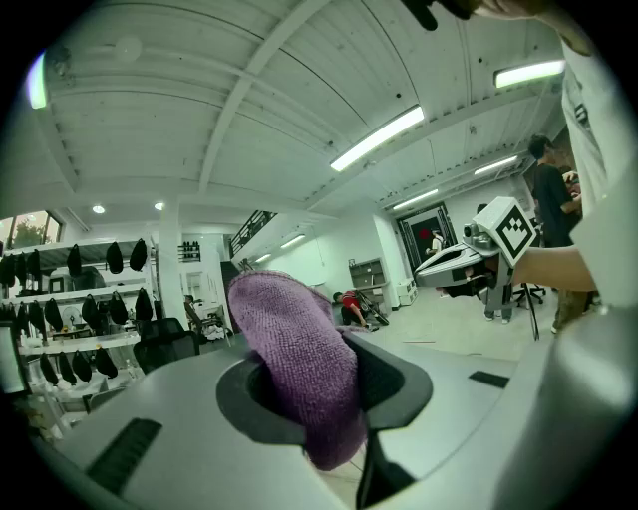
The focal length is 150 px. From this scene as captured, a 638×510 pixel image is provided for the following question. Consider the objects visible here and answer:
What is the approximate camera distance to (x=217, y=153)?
1.407m

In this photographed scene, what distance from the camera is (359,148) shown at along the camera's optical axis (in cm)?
147.3

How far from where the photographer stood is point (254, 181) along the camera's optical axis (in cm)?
215.2

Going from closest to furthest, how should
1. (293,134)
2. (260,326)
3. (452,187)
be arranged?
1. (260,326)
2. (293,134)
3. (452,187)

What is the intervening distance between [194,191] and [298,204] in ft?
6.315

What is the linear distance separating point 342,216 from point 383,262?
165.4 centimetres

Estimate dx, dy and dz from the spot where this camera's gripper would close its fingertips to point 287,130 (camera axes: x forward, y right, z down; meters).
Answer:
(1.314, -0.407, -1.528)

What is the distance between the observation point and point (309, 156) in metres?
1.943

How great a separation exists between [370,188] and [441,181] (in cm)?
192.6

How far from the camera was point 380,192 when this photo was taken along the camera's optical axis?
3557 millimetres

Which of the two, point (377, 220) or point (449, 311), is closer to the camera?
point (449, 311)

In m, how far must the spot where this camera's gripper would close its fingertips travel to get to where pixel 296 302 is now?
0.051

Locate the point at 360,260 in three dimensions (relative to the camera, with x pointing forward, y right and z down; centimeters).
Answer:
(376.6, 97.5, 7.0)

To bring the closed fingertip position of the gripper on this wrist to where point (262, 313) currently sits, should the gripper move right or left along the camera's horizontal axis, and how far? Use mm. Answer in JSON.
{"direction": "left", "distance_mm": 37}

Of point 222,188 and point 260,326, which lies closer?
point 260,326

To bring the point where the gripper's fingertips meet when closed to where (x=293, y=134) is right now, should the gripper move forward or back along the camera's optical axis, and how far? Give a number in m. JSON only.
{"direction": "forward", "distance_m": 1.391}

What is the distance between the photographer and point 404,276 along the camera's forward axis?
4142 millimetres

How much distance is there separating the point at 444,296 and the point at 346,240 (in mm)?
2860

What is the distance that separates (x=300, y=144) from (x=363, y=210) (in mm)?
2411

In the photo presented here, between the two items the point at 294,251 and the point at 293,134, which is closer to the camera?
the point at 293,134

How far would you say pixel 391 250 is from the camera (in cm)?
381.4

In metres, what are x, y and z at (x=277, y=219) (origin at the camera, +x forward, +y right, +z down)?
(4.022, -1.231, -1.060)

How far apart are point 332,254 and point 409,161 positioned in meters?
2.944

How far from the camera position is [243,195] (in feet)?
7.273

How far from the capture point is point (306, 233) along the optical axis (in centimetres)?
486.0

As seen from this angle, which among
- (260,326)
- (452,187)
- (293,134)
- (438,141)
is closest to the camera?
(260,326)

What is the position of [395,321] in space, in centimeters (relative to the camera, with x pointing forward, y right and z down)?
(270.7, 145.7, 126.8)
